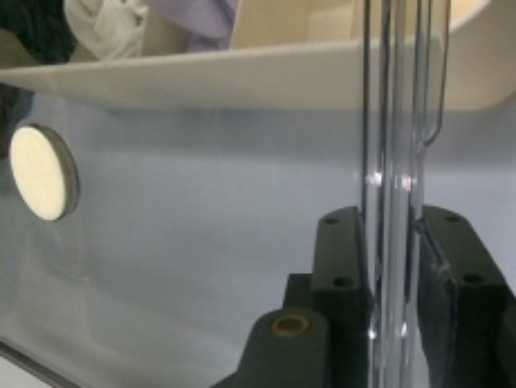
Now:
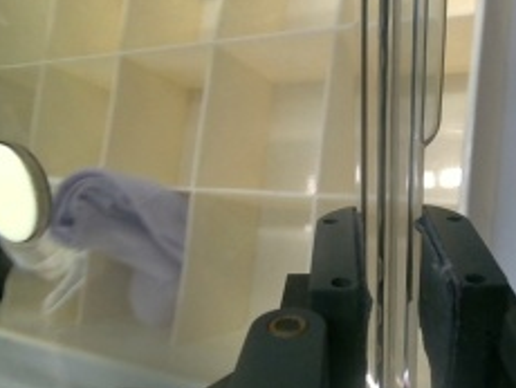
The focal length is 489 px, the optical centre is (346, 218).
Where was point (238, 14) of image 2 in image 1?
out of view
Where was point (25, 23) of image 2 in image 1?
out of view
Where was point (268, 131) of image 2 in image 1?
out of view
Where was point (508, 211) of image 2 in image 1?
out of view
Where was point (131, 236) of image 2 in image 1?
out of view
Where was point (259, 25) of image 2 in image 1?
out of view
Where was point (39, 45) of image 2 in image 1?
out of view
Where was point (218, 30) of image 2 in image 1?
out of view
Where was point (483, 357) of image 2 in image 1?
on the gripper
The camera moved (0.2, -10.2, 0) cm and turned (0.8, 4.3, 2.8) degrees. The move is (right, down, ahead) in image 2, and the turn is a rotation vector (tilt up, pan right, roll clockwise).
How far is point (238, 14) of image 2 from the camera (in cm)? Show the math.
In image 1: out of view, so can't triangulate
Depth by eye ~ 22.0 cm
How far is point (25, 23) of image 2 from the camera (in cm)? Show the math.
In image 1: out of view, so can't triangulate
Depth by eye ~ 29.5 cm
